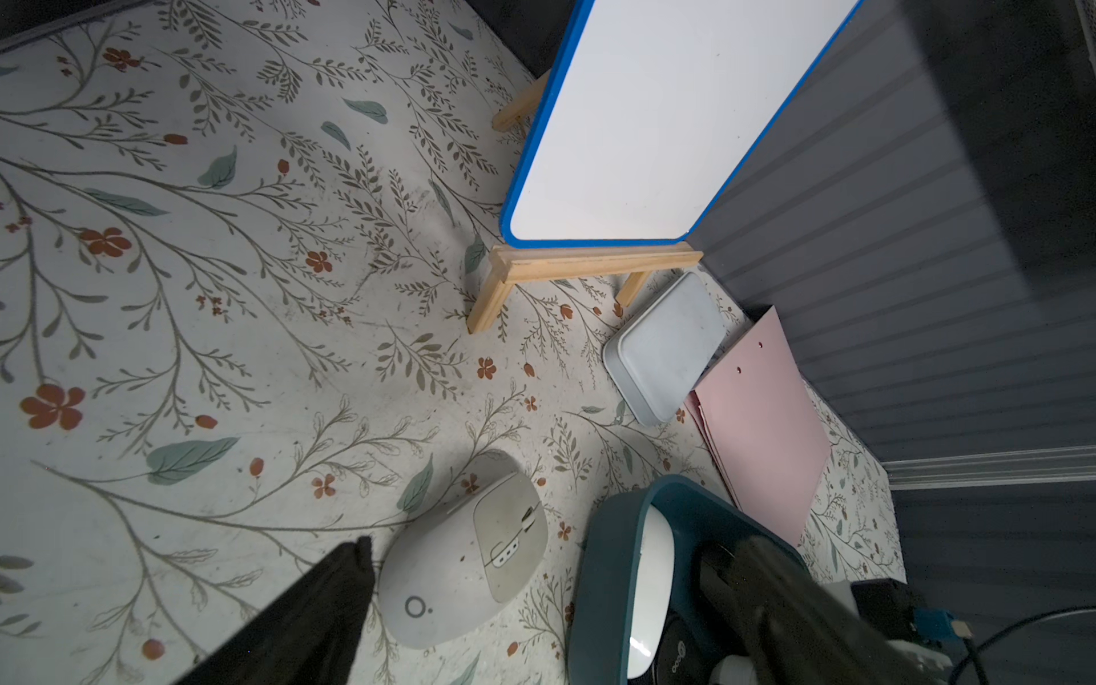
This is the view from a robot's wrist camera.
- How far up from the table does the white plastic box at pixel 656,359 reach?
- 3.1 cm.
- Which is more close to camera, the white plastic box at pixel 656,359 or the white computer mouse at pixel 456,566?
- The white computer mouse.
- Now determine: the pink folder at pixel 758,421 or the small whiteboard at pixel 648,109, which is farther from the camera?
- The pink folder.
